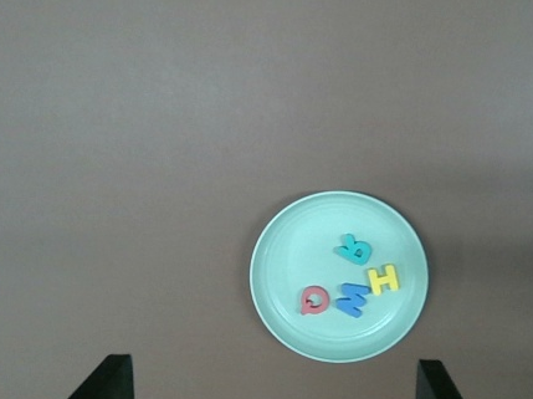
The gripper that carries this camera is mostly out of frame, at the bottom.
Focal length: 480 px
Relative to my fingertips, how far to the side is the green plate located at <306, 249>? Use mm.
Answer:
right: 10 millimetres
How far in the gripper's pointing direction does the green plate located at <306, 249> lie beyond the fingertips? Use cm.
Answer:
approx. 39.5 centimetres
